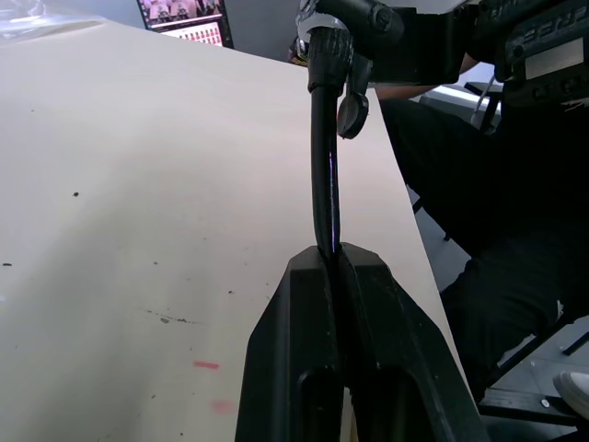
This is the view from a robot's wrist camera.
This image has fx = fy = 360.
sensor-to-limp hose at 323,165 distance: 95 mm.
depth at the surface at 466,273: 641 mm.
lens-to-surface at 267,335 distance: 66 mm.
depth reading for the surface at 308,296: 69 mm.
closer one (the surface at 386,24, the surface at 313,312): The surface at 313,312.
